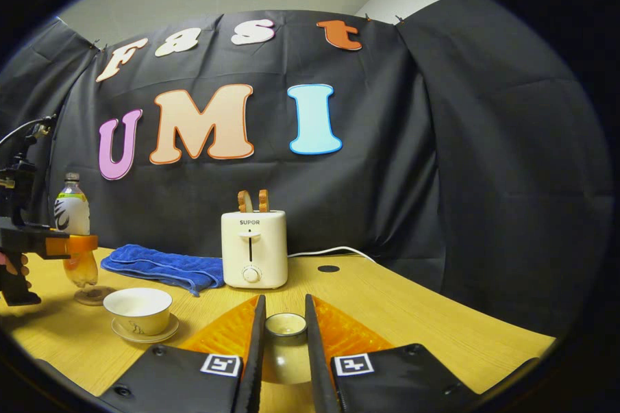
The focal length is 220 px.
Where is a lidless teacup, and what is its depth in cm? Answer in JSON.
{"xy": [140, 309], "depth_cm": 21.3}
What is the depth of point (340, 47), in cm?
77.4
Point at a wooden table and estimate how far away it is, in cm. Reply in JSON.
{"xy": [397, 320], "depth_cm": 25.4}
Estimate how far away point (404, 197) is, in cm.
68.9
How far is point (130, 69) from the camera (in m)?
0.745
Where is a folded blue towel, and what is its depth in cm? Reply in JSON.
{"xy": [159, 266], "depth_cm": 44.9}
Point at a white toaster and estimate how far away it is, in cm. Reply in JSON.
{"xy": [253, 248], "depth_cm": 42.0}
